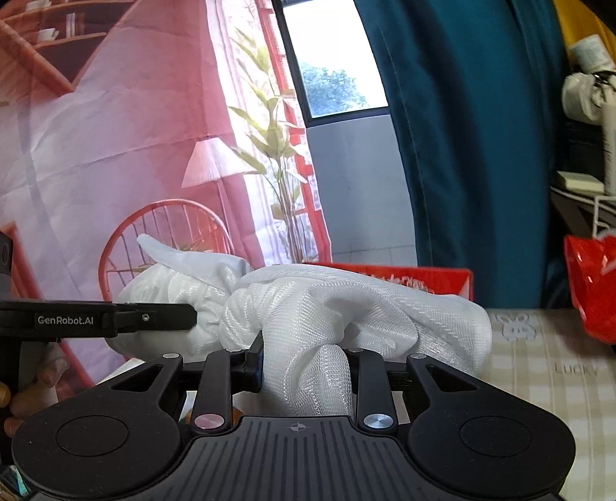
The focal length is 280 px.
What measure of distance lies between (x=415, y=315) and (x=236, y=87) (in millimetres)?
939

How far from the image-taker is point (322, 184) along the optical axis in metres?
2.115

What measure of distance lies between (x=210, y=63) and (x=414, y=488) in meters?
0.980

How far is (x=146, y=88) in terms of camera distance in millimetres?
555

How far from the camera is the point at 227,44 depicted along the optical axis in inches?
28.55

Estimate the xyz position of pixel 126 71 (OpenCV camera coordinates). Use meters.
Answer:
(-0.416, -0.495, 0.496)

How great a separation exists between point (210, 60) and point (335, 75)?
150.8 cm

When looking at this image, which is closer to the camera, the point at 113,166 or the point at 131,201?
the point at 113,166

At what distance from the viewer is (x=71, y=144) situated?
439mm

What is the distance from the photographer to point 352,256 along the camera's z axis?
2.172 metres

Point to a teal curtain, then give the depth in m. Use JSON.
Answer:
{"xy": [473, 154], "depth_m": 0.391}

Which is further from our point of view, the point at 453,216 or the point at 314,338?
the point at 453,216

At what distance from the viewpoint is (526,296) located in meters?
0.436

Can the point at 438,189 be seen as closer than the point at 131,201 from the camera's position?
Yes

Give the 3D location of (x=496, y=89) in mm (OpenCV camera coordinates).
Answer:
(312, -279, 295)

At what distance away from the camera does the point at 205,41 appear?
2.156 feet

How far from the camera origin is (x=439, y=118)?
404mm

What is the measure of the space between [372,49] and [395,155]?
160.4cm

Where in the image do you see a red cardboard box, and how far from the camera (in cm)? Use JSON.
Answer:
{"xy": [427, 279], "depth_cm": 42.5}

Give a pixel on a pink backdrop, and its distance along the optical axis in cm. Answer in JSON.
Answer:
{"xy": [116, 154], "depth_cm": 53.4}
